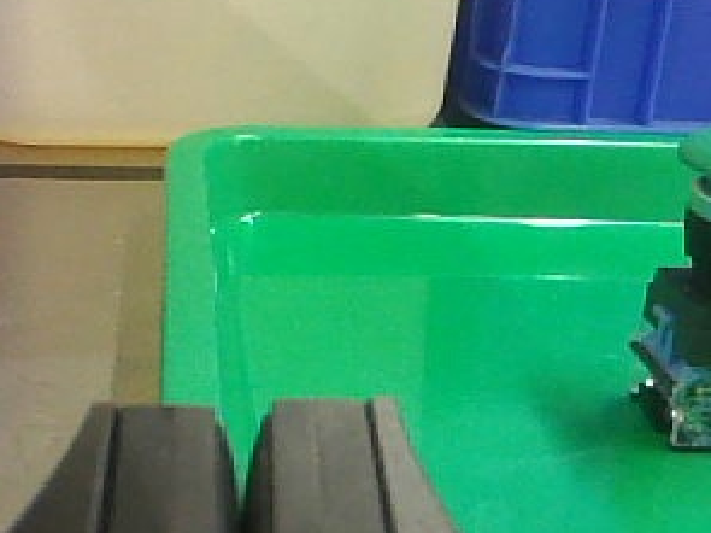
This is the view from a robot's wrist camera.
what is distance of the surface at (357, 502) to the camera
About 95 mm
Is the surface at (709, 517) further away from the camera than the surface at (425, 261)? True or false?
False
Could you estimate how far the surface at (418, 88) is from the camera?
About 499 mm
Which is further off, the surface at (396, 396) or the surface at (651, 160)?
The surface at (651, 160)
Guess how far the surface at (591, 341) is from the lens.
About 358 mm
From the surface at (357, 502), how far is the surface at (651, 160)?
About 368 mm
